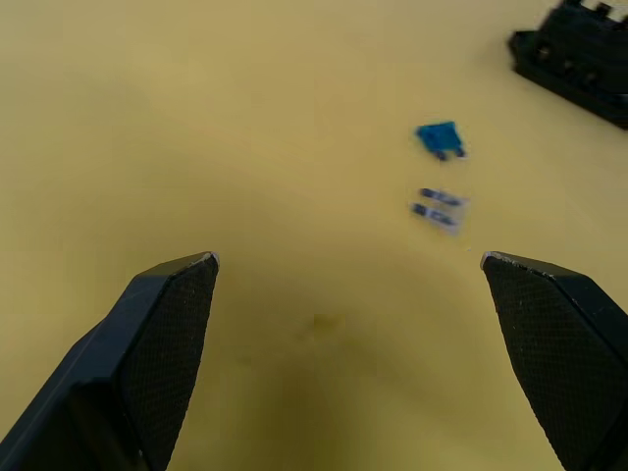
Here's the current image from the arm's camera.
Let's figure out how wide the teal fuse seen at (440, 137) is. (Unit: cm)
1.7 cm
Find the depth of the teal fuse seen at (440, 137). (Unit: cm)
17.1 cm
